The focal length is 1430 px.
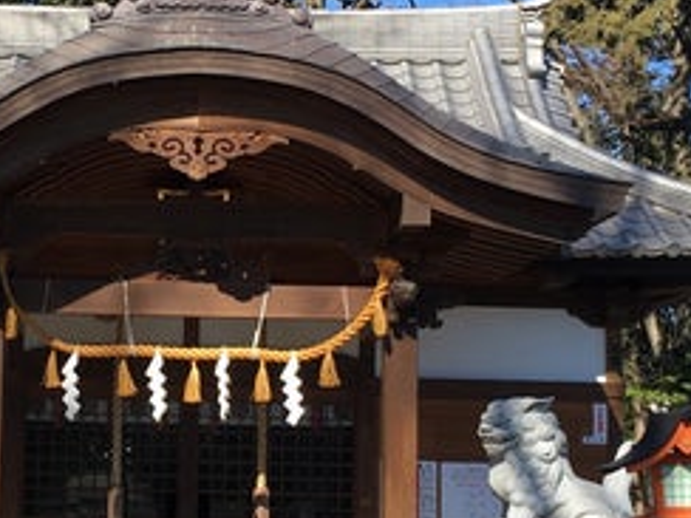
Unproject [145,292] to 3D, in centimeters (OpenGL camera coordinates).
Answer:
(-122, -21, -866)

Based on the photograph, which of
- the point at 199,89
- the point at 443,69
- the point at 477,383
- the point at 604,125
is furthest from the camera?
the point at 604,125

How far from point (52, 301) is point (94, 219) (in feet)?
2.23

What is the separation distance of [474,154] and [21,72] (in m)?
2.52

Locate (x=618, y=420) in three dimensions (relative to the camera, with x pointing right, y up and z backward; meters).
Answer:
(1.94, -1.16, -10.61)

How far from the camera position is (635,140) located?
83.3 feet

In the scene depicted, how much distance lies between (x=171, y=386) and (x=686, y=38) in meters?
12.5

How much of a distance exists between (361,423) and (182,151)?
3.21m

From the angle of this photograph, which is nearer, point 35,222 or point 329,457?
point 35,222

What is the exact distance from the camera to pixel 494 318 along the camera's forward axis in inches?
414

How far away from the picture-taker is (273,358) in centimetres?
880

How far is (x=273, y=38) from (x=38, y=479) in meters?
3.95

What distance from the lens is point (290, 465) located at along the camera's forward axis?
10.3 metres

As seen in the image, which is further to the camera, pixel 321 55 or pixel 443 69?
pixel 443 69

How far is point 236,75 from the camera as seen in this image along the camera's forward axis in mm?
7690

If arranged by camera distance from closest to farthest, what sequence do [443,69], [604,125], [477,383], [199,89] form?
[199,89]
[477,383]
[443,69]
[604,125]

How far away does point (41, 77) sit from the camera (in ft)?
24.8

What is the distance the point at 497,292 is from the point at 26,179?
375 centimetres

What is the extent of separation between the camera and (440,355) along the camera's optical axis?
1045 centimetres

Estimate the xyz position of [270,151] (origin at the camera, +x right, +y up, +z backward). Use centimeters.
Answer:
(-44, 62, -829)

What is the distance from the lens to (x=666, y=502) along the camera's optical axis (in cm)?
824

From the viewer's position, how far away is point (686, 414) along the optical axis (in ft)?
26.8

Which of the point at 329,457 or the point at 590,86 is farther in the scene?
the point at 590,86
